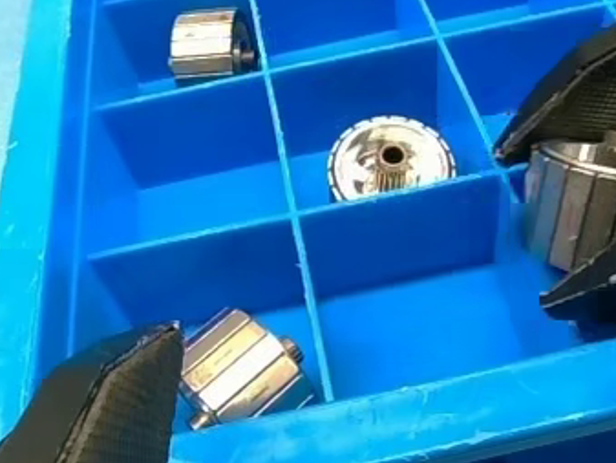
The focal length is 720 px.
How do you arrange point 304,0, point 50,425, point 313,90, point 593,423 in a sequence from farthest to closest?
point 304,0 → point 313,90 → point 593,423 → point 50,425

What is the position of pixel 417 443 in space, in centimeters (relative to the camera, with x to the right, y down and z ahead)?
(1.7, 3.3, 11.1)

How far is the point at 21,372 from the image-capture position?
12.9cm

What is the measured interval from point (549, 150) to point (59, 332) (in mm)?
112

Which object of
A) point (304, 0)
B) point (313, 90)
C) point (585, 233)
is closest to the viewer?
point (585, 233)

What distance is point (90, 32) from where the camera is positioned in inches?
8.71

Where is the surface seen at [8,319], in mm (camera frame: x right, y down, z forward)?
(-56, 16, 136)

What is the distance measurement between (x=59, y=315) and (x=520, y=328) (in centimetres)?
10.8

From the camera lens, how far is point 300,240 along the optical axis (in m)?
0.166

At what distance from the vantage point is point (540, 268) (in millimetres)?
164

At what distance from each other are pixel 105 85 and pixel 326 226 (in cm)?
9.1

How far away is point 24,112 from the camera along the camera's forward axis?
0.176 meters

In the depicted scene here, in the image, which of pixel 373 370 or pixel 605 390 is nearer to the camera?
pixel 605 390

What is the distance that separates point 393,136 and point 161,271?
0.248ft

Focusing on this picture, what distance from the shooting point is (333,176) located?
7.89 inches

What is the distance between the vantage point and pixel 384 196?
0.570 ft

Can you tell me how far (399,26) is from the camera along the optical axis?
0.264 metres

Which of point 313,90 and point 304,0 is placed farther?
point 304,0

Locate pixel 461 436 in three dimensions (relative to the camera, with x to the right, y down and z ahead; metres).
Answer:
(0.024, 0.032, 0.111)

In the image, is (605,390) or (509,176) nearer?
(605,390)

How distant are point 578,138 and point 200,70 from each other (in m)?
0.117

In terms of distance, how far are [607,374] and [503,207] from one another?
0.235 ft

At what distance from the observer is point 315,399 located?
0.163 meters
